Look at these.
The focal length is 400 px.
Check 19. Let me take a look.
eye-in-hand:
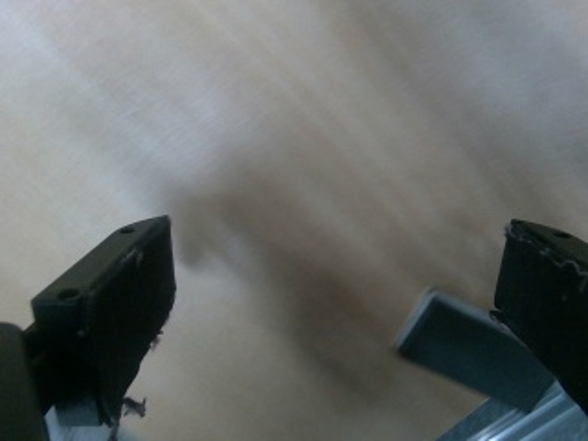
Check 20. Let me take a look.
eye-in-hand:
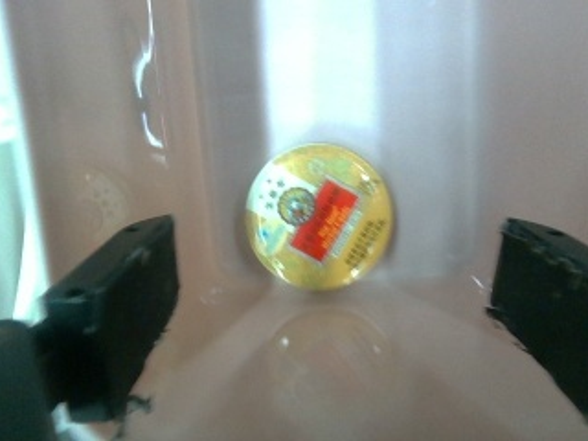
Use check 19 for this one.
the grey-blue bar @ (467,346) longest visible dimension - 0.042 m
